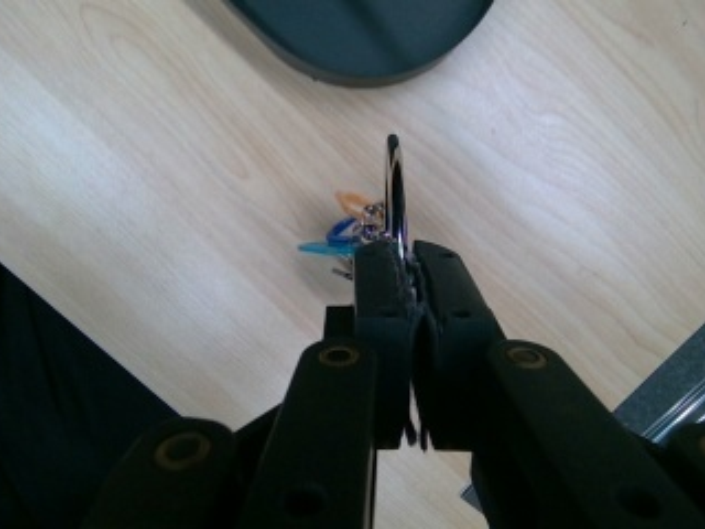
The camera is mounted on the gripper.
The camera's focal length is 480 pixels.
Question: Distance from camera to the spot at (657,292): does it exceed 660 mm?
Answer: no

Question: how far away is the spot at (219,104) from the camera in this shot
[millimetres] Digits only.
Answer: 272

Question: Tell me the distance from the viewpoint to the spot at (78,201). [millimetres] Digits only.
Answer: 276

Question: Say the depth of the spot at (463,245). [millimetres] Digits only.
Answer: 293

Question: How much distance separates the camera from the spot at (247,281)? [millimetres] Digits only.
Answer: 288

